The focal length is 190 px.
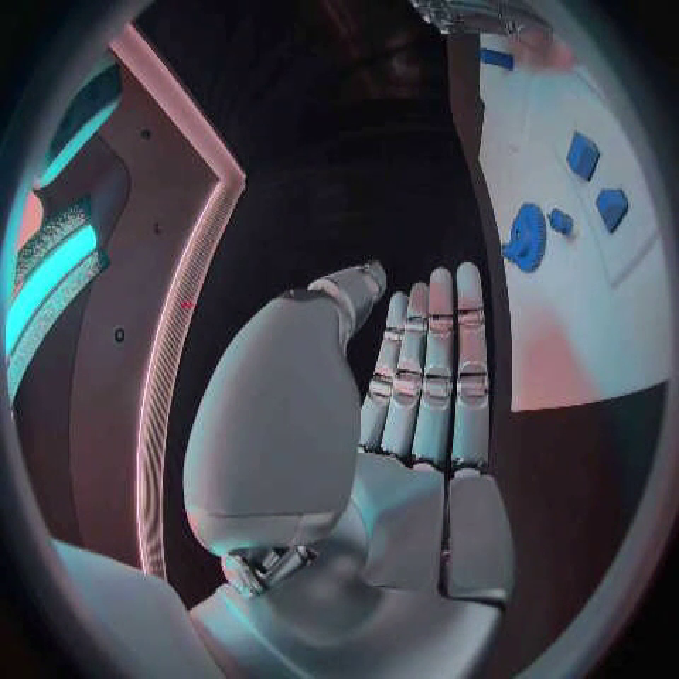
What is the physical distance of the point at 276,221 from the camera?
1.039m

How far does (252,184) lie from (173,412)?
1.533 m

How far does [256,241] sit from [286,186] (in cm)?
37.8

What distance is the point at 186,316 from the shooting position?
1.080 m

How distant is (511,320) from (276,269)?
970 millimetres

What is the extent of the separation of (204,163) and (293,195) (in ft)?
3.114

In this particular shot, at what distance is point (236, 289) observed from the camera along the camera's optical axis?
101.8 cm

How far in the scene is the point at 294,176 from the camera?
1105mm

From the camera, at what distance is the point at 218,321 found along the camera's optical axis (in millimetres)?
1015

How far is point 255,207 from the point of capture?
1178mm

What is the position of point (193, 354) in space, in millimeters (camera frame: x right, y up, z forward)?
(-980, -85, 1047)

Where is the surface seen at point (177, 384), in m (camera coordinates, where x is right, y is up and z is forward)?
(-1.133, -0.254, 1.027)

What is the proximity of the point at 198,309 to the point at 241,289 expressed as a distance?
0.449 meters

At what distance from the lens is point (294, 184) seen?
1.075 meters

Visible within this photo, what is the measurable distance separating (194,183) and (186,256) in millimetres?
515

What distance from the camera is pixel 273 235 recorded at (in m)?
1.015

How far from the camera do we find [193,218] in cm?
108.8

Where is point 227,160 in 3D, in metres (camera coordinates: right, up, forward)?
(-0.964, 1.214, 1.183)
